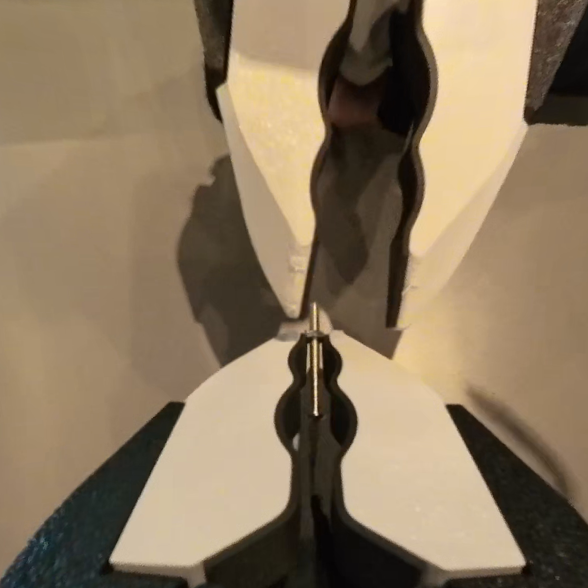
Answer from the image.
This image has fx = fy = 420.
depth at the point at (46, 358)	159 millimetres
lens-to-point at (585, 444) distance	143 millimetres
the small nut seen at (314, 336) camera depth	129 millimetres
